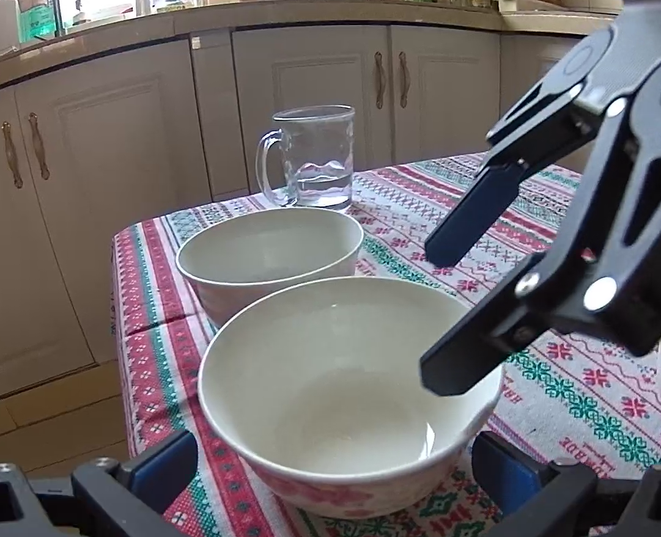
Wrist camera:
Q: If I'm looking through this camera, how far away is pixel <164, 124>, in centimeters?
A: 88.4 cm
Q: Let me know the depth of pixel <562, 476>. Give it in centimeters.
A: 8.3 cm
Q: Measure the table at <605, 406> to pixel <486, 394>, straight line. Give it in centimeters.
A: 10.0 cm
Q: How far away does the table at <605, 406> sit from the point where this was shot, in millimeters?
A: 192 mm
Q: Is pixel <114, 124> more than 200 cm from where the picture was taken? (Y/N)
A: N
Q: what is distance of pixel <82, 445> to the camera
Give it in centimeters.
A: 90.6 cm
